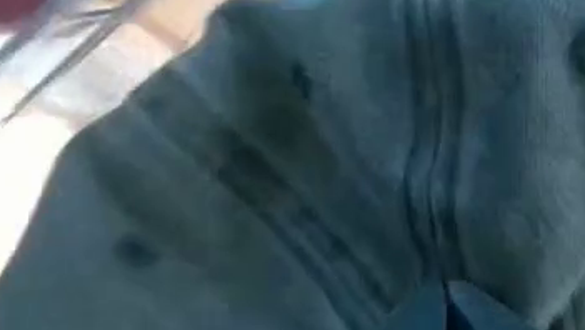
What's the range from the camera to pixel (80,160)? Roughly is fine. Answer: 14 centimeters
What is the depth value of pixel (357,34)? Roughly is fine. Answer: 12 centimeters
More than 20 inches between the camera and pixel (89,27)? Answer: no
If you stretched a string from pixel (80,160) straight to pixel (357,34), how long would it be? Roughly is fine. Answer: 7 centimeters
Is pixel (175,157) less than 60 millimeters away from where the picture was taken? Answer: no
